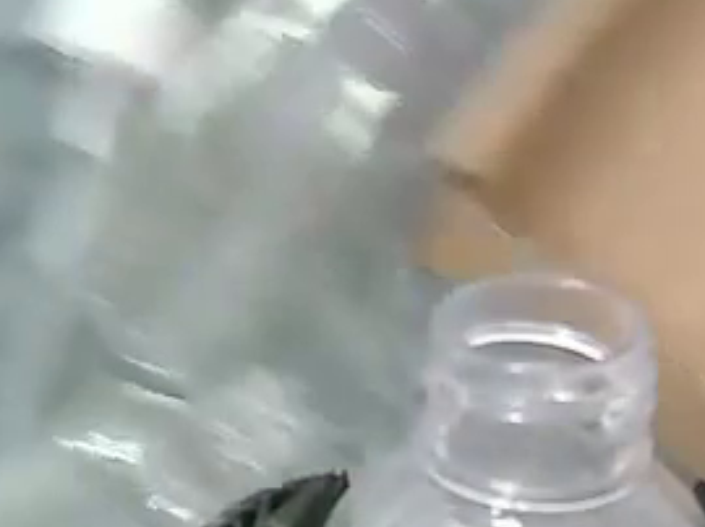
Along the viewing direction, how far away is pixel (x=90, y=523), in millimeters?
Looks like 239mm.
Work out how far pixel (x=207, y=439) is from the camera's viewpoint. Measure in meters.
Depth: 0.245m.
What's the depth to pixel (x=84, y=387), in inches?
9.7in, roughly.
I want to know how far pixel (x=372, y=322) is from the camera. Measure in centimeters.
It's roughly 25.7cm from the lens.
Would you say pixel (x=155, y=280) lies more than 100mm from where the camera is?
Yes
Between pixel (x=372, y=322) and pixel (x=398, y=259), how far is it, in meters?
About 0.015m apart.
